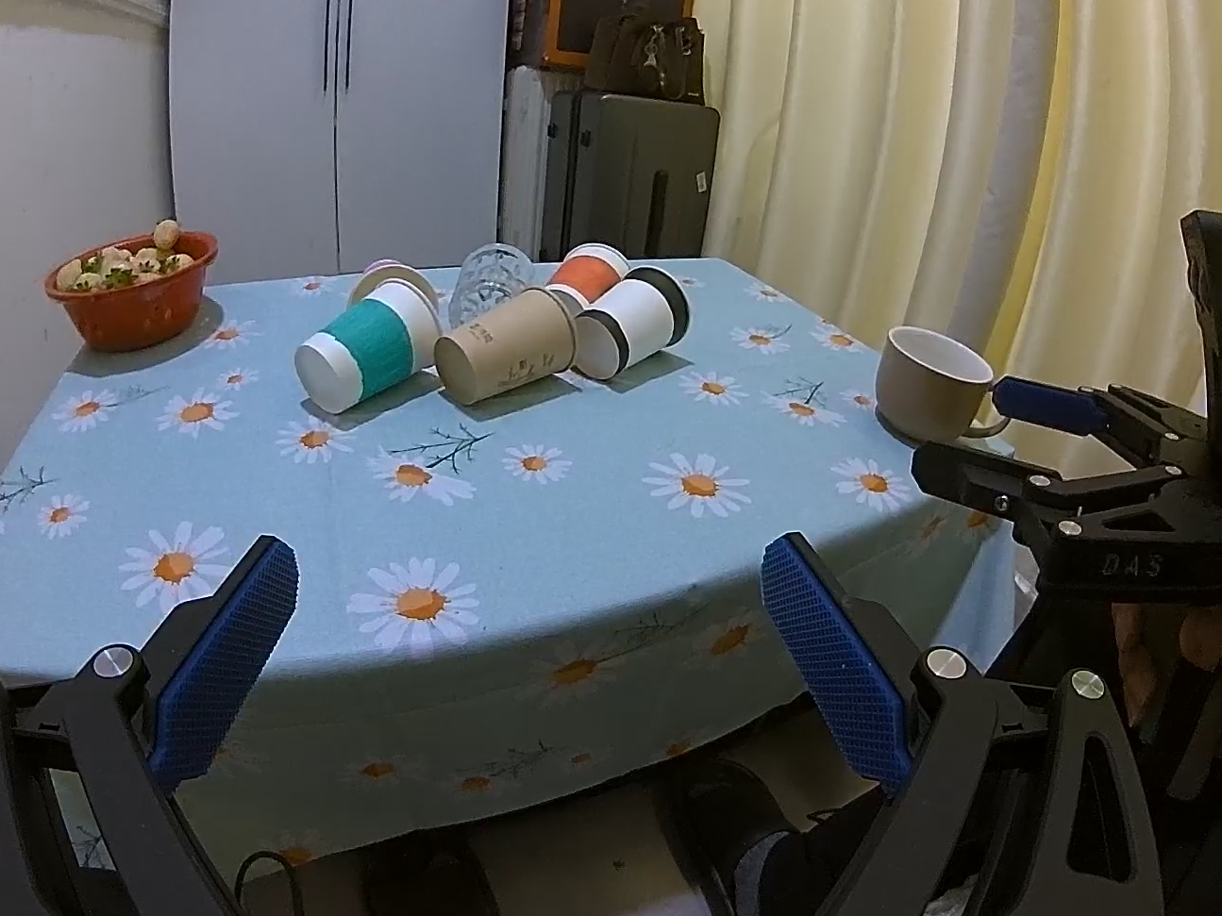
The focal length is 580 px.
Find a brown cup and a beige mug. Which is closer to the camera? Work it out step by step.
Brown cup: at (522, 341), depth ≈ 40.2 cm
Beige mug: at (931, 380), depth ≈ 36.4 cm
Compare the depths: 36.4 < 40.2
Closer to the camera: beige mug
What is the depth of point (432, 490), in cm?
32.9
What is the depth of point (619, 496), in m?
0.334
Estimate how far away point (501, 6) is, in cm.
148.3
